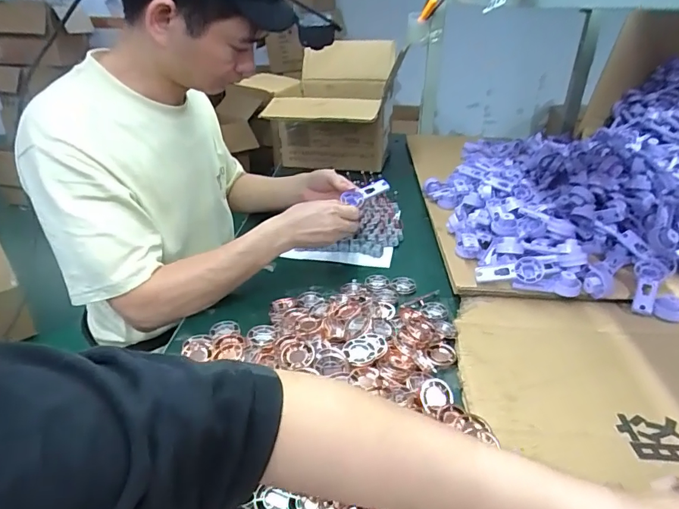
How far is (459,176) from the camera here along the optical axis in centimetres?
99.9

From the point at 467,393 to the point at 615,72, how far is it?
40.60 inches

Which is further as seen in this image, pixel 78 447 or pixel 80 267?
pixel 80 267

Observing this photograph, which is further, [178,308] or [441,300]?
[441,300]

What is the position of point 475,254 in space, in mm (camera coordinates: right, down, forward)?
(218, 0, 730)

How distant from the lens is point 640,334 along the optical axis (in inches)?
23.90

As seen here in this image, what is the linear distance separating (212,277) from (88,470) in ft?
1.48

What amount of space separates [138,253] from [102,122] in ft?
0.65

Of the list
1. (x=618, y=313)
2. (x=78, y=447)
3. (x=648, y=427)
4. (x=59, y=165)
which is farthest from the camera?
(x=618, y=313)

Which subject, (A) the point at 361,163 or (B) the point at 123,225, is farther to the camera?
(A) the point at 361,163

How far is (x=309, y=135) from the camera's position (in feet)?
3.98

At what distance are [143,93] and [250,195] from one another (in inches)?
11.62

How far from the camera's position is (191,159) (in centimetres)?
75.1

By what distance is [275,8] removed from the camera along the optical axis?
60.5 cm

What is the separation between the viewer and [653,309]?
25.21 inches

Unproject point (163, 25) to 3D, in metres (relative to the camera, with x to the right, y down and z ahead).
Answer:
(-0.228, -0.298, 0.594)

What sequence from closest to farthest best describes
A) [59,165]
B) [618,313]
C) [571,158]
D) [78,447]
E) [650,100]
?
1. [78,447]
2. [59,165]
3. [618,313]
4. [571,158]
5. [650,100]

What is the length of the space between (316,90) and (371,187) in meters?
0.67

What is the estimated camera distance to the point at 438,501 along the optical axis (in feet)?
0.96

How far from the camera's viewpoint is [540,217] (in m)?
0.74

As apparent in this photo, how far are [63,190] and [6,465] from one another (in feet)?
1.61

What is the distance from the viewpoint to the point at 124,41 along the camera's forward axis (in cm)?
63.3

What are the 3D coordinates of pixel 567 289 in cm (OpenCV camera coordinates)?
(32.6, 5.1, 65.3)
